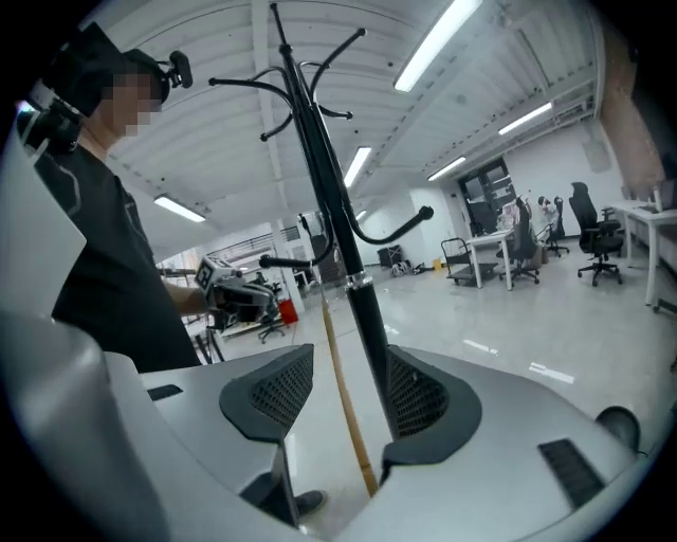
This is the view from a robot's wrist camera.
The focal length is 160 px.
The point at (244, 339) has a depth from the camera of 2.96 meters.
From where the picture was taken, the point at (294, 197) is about 3.66 meters away.
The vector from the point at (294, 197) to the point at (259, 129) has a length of 2.19 meters.
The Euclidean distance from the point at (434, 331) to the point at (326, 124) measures 2.97 meters.
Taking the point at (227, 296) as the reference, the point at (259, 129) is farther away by 1.18 meters.
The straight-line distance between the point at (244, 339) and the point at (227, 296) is 3.58 meters.
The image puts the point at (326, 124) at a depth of 1.75 meters.
